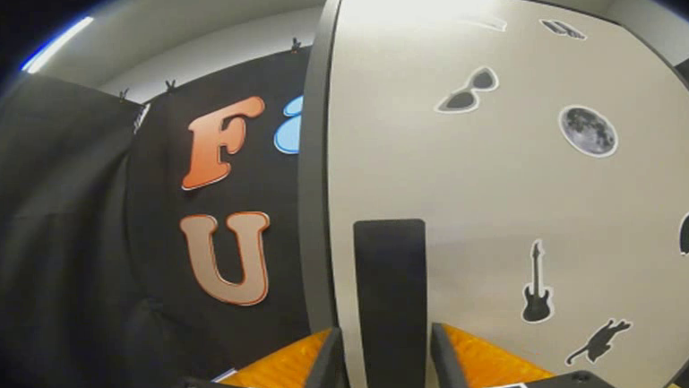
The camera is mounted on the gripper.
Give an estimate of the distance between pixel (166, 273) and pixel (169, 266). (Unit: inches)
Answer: about 1.2 inches
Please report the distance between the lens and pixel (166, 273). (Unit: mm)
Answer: about 735 millimetres
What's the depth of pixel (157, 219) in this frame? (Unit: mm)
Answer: about 775 millimetres
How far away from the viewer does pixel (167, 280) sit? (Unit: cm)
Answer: about 73.0 centimetres
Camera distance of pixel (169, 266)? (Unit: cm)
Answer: about 73.8 centimetres
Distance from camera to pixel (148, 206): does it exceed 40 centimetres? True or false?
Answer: true
